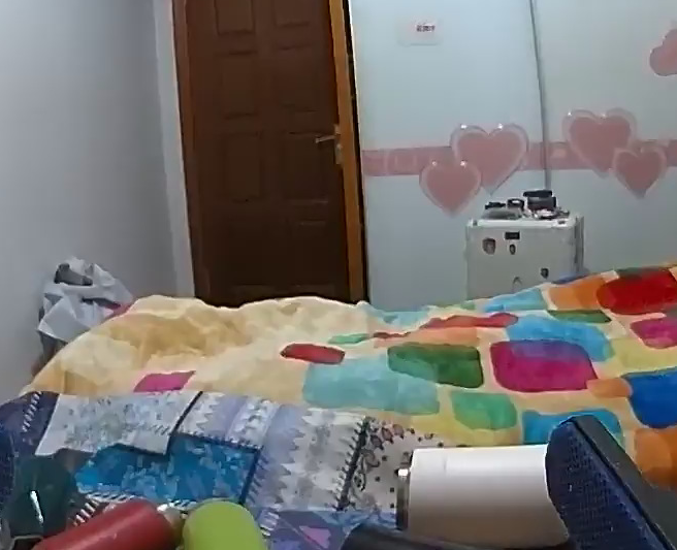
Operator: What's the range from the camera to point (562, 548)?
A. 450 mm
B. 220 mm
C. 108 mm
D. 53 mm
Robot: A
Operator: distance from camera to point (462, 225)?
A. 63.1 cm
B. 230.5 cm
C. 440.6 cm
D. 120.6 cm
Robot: B
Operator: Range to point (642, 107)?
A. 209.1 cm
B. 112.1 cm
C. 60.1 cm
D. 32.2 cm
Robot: A
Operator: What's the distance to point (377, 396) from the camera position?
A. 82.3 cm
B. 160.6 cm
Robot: A
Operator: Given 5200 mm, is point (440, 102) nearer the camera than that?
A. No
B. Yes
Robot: B
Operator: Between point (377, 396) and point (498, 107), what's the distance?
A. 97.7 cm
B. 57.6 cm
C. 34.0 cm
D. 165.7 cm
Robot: D
